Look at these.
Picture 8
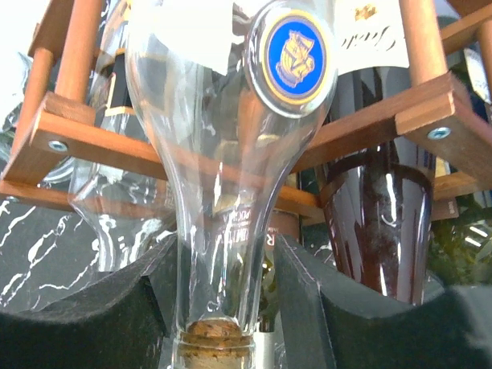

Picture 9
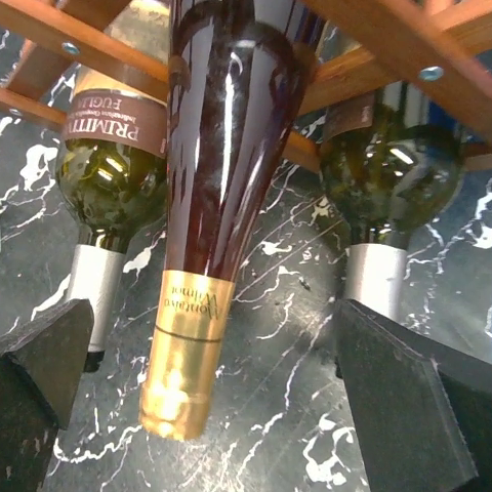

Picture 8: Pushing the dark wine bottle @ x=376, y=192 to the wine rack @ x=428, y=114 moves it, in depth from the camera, closer
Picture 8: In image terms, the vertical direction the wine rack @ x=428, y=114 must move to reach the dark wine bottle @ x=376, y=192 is down.
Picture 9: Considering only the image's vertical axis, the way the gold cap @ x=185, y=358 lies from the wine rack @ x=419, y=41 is down.
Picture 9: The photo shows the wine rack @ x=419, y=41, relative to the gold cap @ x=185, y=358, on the right.
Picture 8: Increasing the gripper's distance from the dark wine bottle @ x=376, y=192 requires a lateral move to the left.
